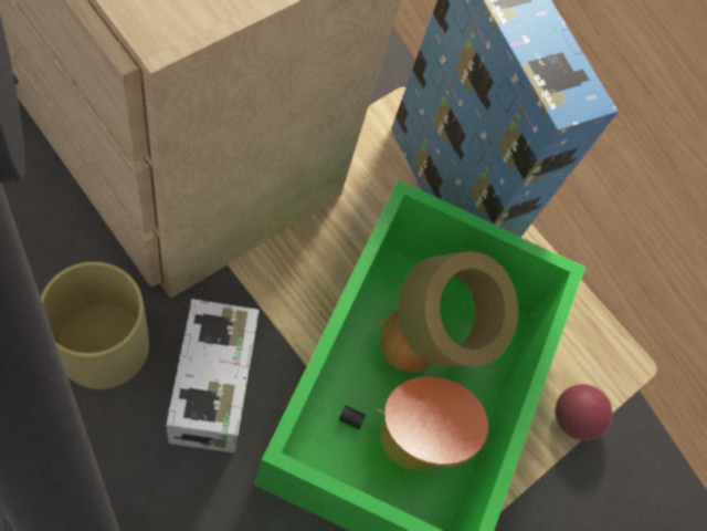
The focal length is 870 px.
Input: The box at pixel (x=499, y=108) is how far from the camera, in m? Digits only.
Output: 0.771
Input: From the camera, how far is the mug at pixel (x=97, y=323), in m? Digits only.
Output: 0.864
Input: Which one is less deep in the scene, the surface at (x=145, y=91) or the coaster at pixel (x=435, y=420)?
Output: surface at (x=145, y=91)
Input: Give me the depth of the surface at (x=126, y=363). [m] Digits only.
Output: 0.806
